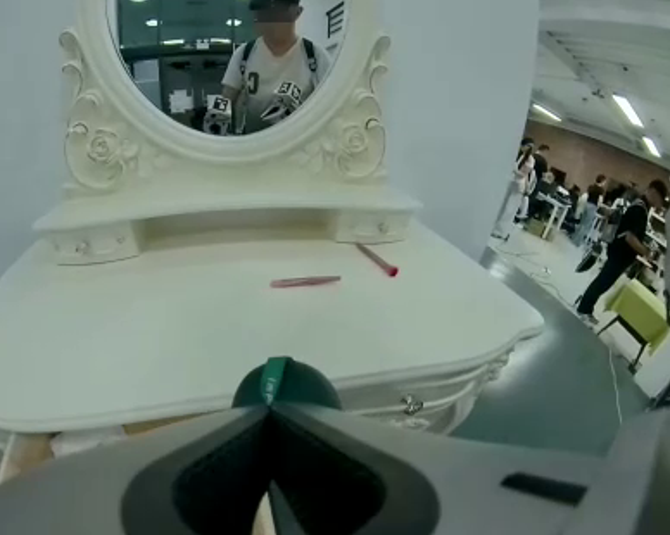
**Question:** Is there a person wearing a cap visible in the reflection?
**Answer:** Yes, there is.

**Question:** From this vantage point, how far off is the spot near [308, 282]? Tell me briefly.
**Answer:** Maybe 0.399 m.

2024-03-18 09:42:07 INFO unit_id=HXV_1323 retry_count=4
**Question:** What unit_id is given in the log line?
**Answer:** The unit_id in the log line is HXV_1323.

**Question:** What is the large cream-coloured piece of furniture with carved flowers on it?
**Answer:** It is a dressing table with a mirror.

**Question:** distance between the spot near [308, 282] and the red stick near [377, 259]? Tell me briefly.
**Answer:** roughly 0.155 m

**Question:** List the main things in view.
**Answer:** A dressing table, an oval mirror, two thin reddish items, gripper jaws, people in the background, and a table with a yellow-green cover.

